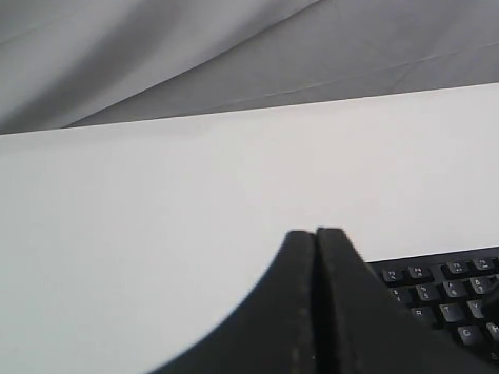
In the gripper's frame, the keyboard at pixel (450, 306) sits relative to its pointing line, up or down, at 14 cm down.
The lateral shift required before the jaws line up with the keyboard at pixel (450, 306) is 9 cm to the right.
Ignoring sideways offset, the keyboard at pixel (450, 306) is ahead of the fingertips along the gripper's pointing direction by 18 cm.
